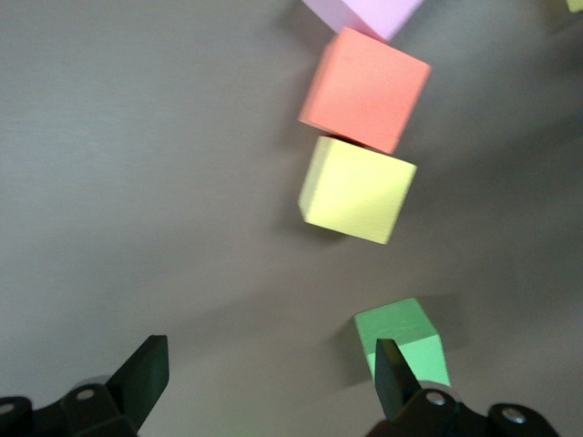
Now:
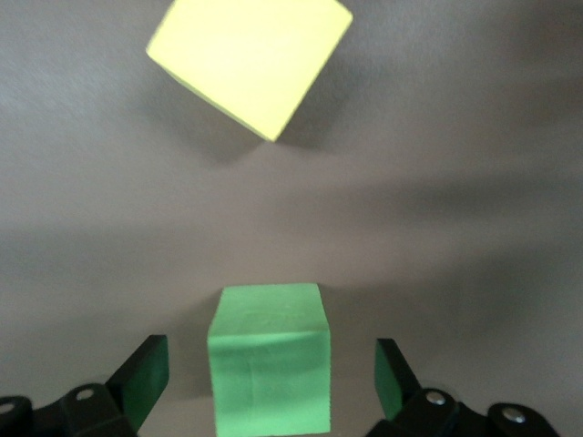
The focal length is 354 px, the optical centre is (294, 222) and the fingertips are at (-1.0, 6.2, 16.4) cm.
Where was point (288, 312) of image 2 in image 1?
[406, 326]
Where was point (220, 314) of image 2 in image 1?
[364, 337]
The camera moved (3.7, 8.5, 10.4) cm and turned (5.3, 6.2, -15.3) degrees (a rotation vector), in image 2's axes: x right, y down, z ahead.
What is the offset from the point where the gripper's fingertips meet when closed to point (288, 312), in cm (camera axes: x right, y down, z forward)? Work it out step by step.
Match in image 1: (406, 326)
Lens distortion: small
With the camera's turn undone = (406, 326) rotated by (-5.3, -6.2, 15.3) degrees = (333, 381)
Disparity in y = 381 - 312 = 69 px
Pixels from centre = 381 - 222 = 159 px
Depth = (focal length * move down - pixels from centre * move ahead) / disparity = (354 * 8.5 - 159 * 10.4) / 69 = (3009 - 1653.6) / 69 = 1355.4 / 69 = 19.6 cm
Right of the camera = (x - centre x) * depth / focal length = (288 - 294) * 19.6 / 354 = -0.3 cm
Down from the camera = (y - centre y) * depth / focal length = (312 - 222) * 19.6 / 354 = 5.0 cm
From the fingertips = (right, down, depth) - fingertips = (-0.3, 5.0, 19.6) - (-1.0, 6.2, 16.4) = (0.7, -1.2, 3.2) cm
Would the fingertips close on that exact spot? no
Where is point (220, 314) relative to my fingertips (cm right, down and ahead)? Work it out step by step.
Match in image 1: (364, 337)
Lens distortion: small
With the camera's turn undone = (364, 337) rotated by (-5.3, -6.2, 15.3) degrees = (289, 382)
Disparity in x = 289 - 220 = 69 px
Pixels from centre = 289 - 294 = -5 px
Depth = (focal length * move right - pixels from centre * move ahead) / disparity = (354 * 3.7 - (-5) * 10.4) / 69 = (1309.8 - (-52)) / 69 = 1361.8 / 69 = 19.7 cm
Right of the camera = (x - centre x) * depth / focal length = (220 - 294) * 19.7 / 354 = -4.1 cm
Down from the camera = (y - centre y) * depth / focal length = (314 - 222) * 19.7 / 354 = 5.1 cm
From the fingertips = (right, down, depth) - fingertips = (-4.1, 5.1, 19.7) - (-1.0, 6.2, 16.4) = (-3.1, -1.1, 3.3) cm
Would the fingertips close on that exact spot? no
